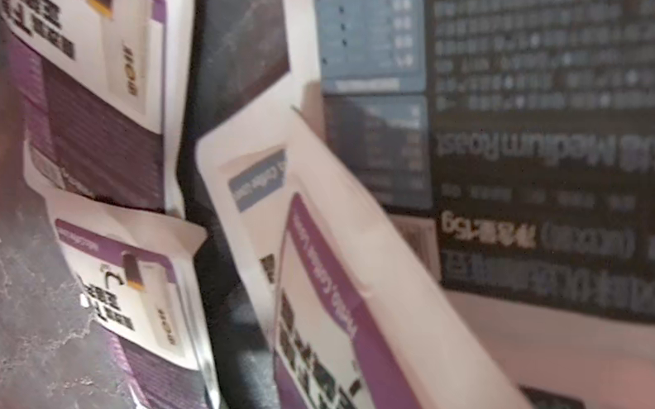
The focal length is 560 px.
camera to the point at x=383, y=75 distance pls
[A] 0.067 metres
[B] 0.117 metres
B
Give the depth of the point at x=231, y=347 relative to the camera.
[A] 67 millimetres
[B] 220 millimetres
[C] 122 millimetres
B
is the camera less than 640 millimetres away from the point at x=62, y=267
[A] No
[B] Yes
B
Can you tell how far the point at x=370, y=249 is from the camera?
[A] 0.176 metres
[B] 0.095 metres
B
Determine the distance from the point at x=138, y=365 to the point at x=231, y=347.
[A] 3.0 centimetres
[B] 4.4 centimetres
B
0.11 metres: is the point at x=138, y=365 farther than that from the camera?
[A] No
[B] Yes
B
